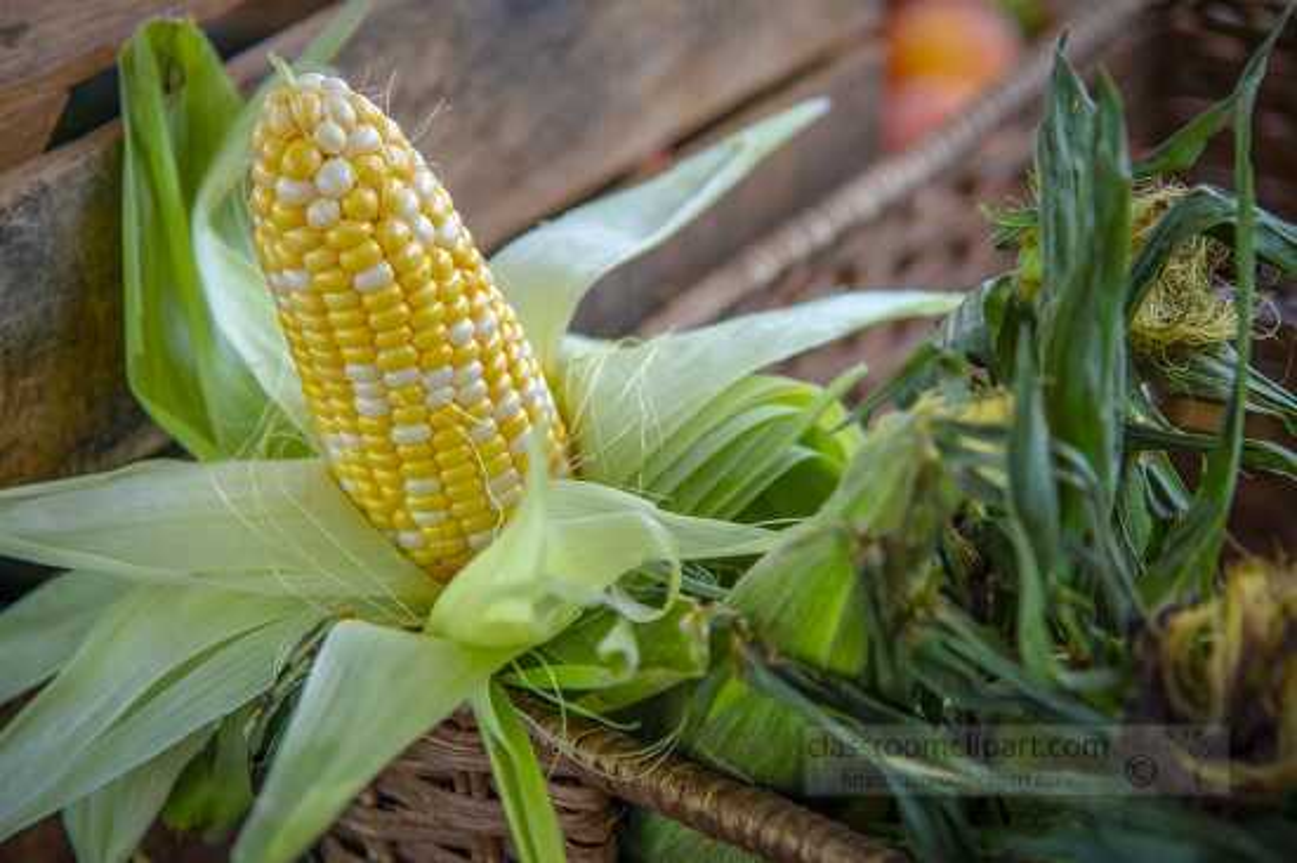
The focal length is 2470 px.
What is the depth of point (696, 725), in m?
0.868
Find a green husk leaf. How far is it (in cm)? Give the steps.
Position in the image: (1083, 274)
Edge pixels: (1060, 53), (1078, 519)
Apparent span = √((1078 - 1060)² + (519 - 53)²) = 466 px
True span ≈ 15.0 cm
Depth = focal length × true span / apparent span = 2470 × 15.0 / 466 = 79.5 cm
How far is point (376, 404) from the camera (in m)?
0.913
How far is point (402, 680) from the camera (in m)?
0.852
